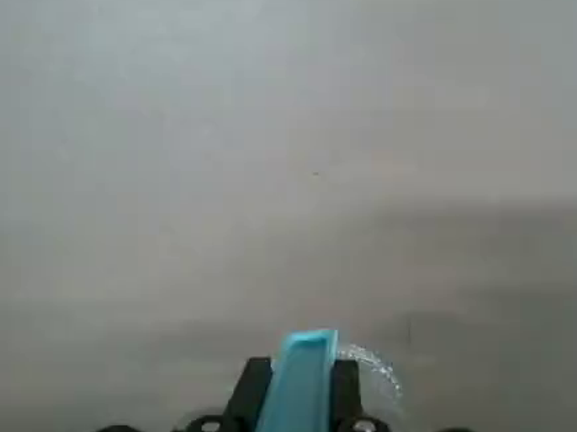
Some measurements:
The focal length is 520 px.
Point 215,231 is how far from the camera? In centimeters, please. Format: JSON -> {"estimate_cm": 34.8}
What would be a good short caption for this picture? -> Gripper above a plain grey surface
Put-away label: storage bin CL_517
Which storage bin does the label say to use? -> The label says to use storage bin CL_517.
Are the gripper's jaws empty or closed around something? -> Closed around something
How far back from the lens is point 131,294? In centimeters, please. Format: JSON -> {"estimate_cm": 36.5}
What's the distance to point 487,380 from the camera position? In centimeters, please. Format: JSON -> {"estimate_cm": 34.7}
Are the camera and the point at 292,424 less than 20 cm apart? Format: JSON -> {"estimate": true}
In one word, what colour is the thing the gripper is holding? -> Blue
